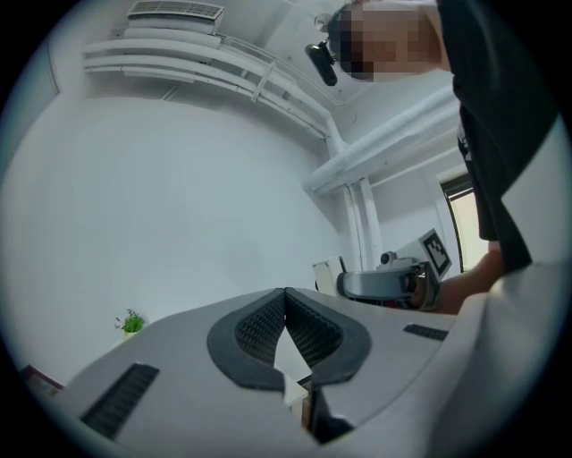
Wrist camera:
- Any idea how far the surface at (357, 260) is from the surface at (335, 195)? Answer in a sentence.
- A straight line from the surface at (357, 260) to the surface at (335, 195) would be 0.92 m long.
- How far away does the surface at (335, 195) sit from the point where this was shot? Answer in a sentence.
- The camera is separated from the surface at (335, 195) by 1.69 m.
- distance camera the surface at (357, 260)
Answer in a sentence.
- The photo places the surface at (357, 260) at a depth of 1.13 m.
